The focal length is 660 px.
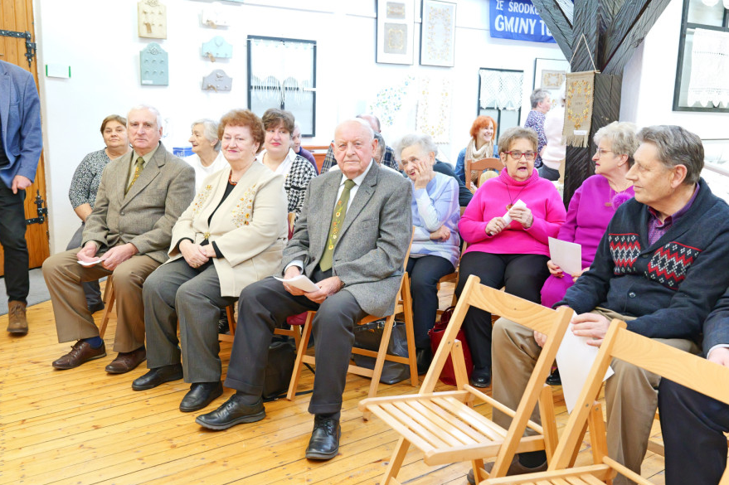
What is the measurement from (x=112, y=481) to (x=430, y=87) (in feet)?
21.3

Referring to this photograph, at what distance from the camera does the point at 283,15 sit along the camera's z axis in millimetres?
6919

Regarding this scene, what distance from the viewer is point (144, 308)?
11.3 feet

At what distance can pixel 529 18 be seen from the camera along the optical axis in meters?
8.73

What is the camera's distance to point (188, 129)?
6.58 m

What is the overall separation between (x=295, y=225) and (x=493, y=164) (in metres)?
2.31

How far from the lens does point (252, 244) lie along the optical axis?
3.41 m

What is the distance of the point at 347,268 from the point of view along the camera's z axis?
3.09 metres

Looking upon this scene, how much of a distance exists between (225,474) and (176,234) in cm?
149

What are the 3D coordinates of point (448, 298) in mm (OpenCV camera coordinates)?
(684, 461, 5351)

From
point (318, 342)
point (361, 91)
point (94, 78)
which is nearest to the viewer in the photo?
point (318, 342)

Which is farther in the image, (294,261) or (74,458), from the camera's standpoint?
(294,261)

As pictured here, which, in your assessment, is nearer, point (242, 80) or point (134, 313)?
point (134, 313)

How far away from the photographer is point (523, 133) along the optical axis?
11.8 feet

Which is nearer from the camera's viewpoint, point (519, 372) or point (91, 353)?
point (519, 372)

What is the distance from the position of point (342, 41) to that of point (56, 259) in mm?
4631

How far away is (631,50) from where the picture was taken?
3.96 m

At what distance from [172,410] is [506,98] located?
685 centimetres

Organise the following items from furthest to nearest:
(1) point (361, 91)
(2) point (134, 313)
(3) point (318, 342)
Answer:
(1) point (361, 91) → (2) point (134, 313) → (3) point (318, 342)

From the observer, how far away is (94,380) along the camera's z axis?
11.7 feet

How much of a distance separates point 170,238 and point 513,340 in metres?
2.20

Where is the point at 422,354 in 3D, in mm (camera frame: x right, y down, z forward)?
(327, 630, 3690)

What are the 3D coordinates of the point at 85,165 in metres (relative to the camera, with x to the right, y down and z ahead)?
(-2.02, -0.56, 4.75)
